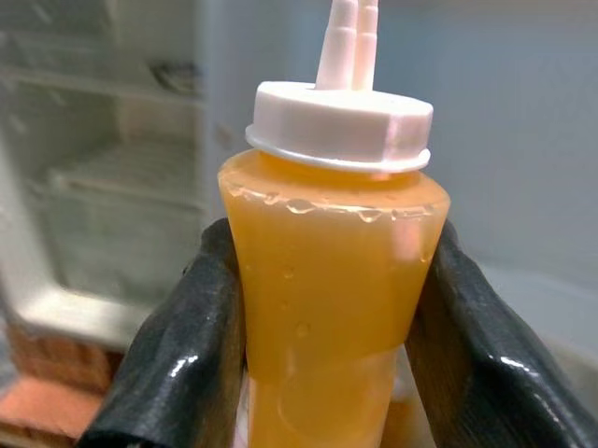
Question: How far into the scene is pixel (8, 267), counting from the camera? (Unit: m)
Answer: 0.622 m, roughly.

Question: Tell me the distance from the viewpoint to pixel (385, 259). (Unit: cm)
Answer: Close to 6.5 cm.

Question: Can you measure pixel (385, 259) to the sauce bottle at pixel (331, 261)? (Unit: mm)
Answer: Somewhere around 9 mm.

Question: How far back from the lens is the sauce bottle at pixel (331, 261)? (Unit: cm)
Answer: The depth is 6.4 cm.

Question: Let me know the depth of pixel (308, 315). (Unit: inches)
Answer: It's about 2.8 in away.

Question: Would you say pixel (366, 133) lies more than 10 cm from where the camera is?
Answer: nope

